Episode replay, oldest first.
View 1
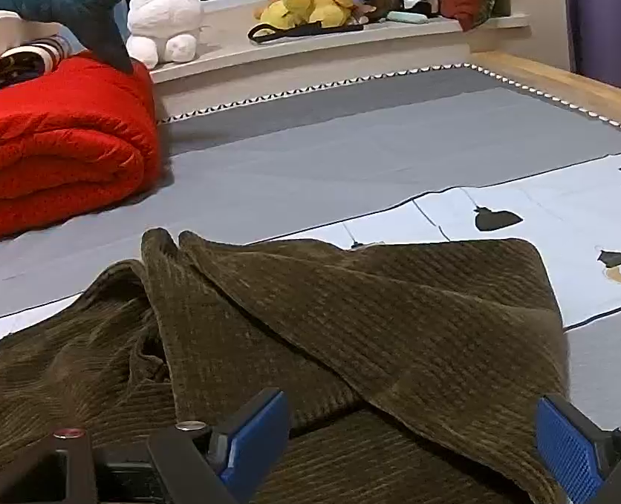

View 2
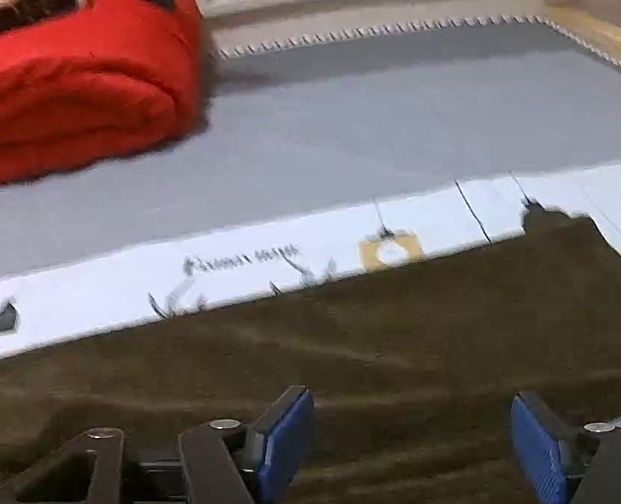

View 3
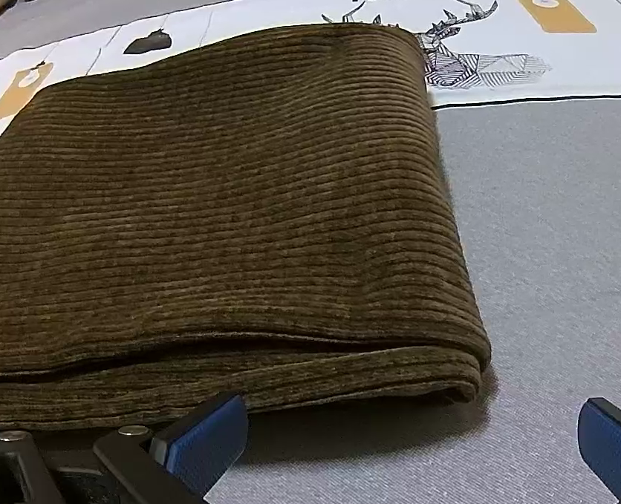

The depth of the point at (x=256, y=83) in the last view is 14 inches.
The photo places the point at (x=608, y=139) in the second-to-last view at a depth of 27 inches.
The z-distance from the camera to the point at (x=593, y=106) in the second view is 31 inches.
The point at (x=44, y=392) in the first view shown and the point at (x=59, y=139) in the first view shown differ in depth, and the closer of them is the point at (x=44, y=392) in the first view shown.
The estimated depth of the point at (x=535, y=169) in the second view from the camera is 25 inches.
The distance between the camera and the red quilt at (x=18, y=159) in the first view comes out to 34 inches.
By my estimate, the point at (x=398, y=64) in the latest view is 13 inches from the camera.
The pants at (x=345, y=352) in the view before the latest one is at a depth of 17 inches.
